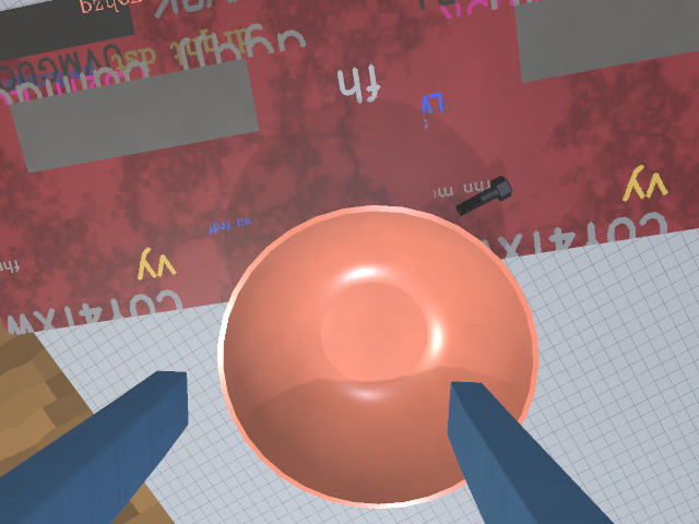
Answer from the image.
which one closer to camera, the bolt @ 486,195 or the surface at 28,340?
bolt @ 486,195
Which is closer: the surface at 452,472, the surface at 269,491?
surface at 452,472
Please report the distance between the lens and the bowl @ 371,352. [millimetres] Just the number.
282
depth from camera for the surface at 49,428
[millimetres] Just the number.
1028
